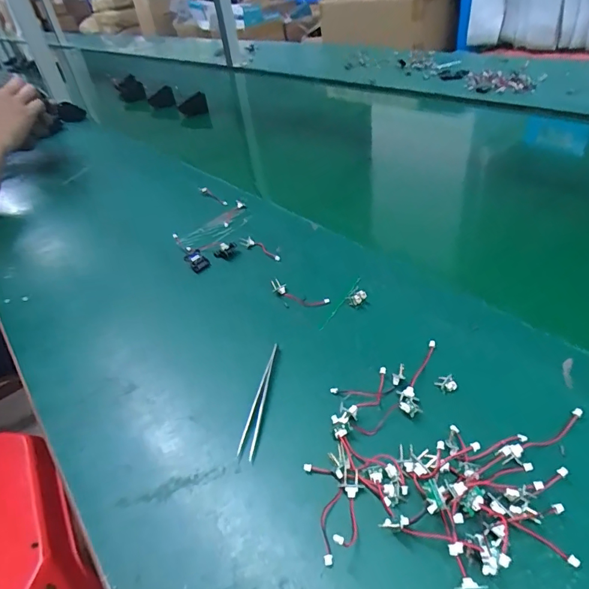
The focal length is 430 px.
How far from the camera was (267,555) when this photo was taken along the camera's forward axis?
246 mm

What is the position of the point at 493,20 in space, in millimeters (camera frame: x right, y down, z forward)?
(971, -1340, 2079)

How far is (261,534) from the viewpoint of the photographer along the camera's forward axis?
10.05 inches

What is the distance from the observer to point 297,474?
0.280m

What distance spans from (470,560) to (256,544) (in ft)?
0.391

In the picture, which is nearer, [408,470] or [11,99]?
[408,470]

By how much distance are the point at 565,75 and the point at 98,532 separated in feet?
4.100

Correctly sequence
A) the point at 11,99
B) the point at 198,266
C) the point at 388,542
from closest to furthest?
the point at 388,542
the point at 198,266
the point at 11,99

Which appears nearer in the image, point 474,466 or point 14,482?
point 474,466

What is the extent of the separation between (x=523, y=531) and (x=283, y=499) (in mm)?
139

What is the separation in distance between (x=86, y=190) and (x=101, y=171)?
0.052 m

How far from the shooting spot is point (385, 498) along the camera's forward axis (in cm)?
26.1

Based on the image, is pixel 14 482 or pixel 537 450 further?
pixel 14 482

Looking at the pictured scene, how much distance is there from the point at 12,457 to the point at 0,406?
3.013 feet

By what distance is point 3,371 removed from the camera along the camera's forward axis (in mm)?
858

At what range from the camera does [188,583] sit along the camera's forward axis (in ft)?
0.795

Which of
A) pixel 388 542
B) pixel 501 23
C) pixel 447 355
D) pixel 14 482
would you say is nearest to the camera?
pixel 388 542

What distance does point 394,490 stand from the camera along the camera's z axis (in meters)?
0.262

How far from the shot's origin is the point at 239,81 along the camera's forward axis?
141.5cm

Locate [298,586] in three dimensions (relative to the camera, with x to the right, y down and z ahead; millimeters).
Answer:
(2, 159, 232)

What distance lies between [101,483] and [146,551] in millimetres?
62

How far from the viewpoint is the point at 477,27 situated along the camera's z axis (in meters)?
2.104

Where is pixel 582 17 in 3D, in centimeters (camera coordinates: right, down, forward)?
(121.0, -116.4, 179.1)
